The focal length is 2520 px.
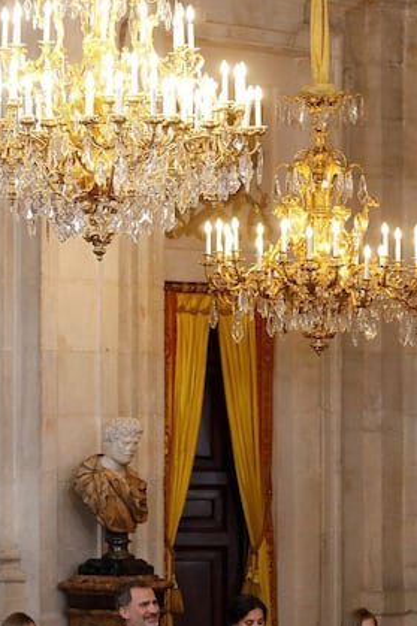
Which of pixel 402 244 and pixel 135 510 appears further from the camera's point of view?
pixel 402 244

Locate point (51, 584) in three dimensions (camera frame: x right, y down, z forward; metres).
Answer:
(-0.87, 1.51, 13.94)

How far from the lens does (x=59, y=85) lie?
1087 centimetres

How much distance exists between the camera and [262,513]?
630 inches

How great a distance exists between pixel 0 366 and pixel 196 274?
2.16 metres

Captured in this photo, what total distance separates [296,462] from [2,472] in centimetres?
276

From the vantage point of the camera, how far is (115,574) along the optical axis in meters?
13.7

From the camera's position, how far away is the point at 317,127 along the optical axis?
45.1 ft

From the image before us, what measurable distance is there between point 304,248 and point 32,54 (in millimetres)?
1883

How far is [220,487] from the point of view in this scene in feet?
52.7

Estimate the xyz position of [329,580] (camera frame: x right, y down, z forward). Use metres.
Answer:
(0.78, 1.73, 16.24)

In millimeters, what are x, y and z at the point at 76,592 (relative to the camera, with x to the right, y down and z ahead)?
(-720, 1531, 13776)

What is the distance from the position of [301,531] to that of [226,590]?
0.62 m

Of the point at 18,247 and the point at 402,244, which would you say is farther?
the point at 402,244

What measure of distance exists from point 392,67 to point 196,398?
280 centimetres

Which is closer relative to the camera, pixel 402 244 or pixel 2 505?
pixel 2 505

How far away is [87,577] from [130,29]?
3841 mm

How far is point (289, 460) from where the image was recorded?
16.2 meters

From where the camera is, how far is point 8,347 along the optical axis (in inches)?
552

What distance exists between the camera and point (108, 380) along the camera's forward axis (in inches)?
566

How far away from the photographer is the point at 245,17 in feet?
51.8
